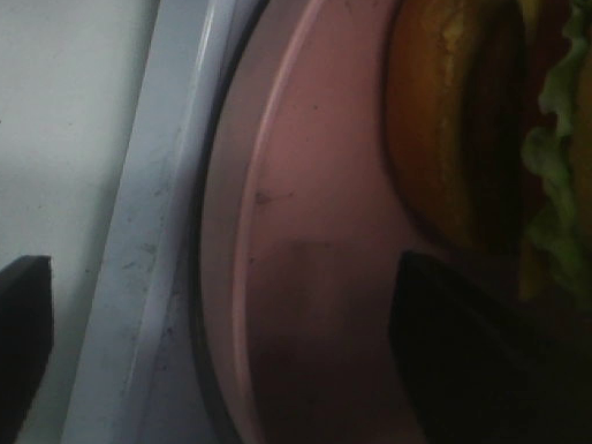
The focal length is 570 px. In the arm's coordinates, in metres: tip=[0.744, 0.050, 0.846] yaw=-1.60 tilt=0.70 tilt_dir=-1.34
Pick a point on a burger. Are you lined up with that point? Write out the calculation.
Burger: pixel (465, 99)
Spot straight below the gripper: (216, 293)
Gap right in the picture: about 0.093 m
Gap up in the picture: about 0.035 m
Picture right, in the arm's axes = (cos(yaw), sin(yaw)) = (cos(-1.60), sin(-1.60)) = (-0.029, -1.000)
Picture up, in the arm's axes = (-sin(yaw), cos(yaw)) = (1.000, -0.029)
Move = gap right * picture right + gap up * picture up = 0.093 * (-0.029, -1.000) + 0.035 * (1.000, -0.029) = (0.032, -0.094) m
Target = tip + move = (0.744, 0.050) + (0.032, -0.094) = (0.776, -0.044) m
Distance to move = sqrt(0.032^2 + (-0.094)^2) = 0.099 m
Lined up (within 0.02 m)? 0.099 >= 0.02, so no
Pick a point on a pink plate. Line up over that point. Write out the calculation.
Pink plate: pixel (317, 239)
Spot straight below the gripper: (216, 293)
Gap right in the picture: about 0.062 m
Gap up in the picture: about -0.010 m (as if seen from straight overhead; perspective puts the point's pixel above the landing spot)
Picture right, in the arm's axes = (cos(yaw), sin(yaw)) = (cos(-1.60), sin(-1.60)) = (-0.029, -1.000)
Picture up, in the arm's axes = (-sin(yaw), cos(yaw)) = (1.000, -0.029)
Move = gap right * picture right + gap up * picture up = 0.062 * (-0.029, -1.000) + (-0.010) * (1.000, -0.029) = (-0.012, -0.062) m
Target = tip + move = (0.744, 0.050) + (-0.012, -0.062) = (0.732, -0.012) m
Distance to move = sqrt((-0.012)^2 + (-0.062)^2) = 0.063 m
Lined up before moving (within 0.02 m)? 0.063 >= 0.02, so no
